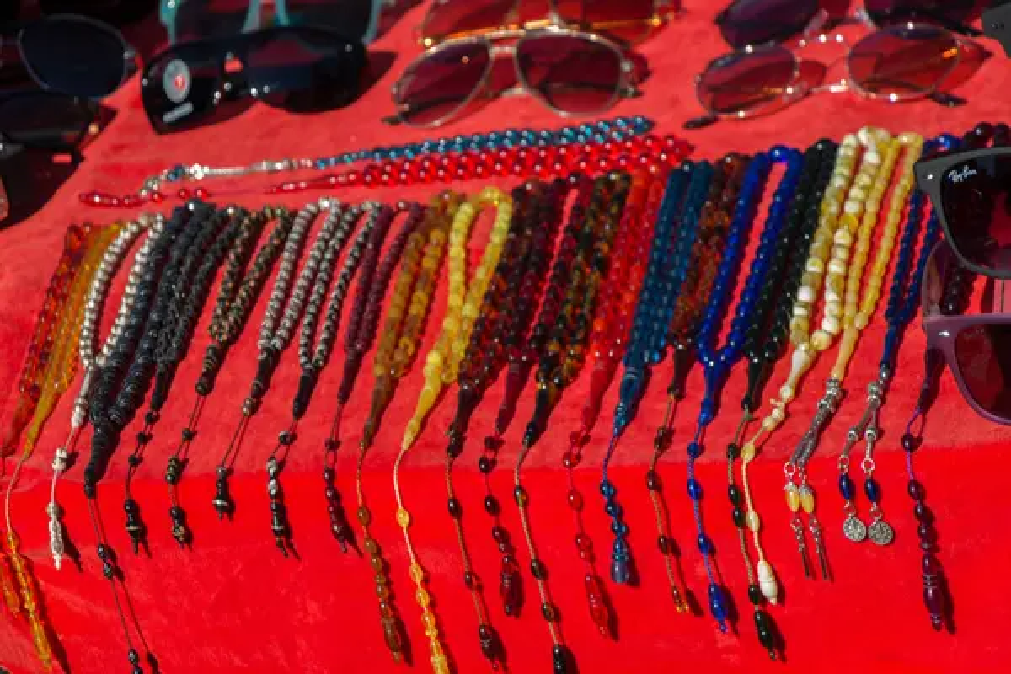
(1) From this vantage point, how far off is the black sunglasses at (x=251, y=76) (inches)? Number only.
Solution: 45.3
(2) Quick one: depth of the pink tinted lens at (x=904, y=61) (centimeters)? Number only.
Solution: 100.8
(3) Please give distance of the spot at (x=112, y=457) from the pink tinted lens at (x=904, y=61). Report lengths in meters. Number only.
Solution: 0.439
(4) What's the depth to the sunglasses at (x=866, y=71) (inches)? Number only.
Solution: 39.9
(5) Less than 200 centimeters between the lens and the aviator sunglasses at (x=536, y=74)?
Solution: yes
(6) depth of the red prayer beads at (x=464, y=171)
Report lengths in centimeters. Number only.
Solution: 106.8
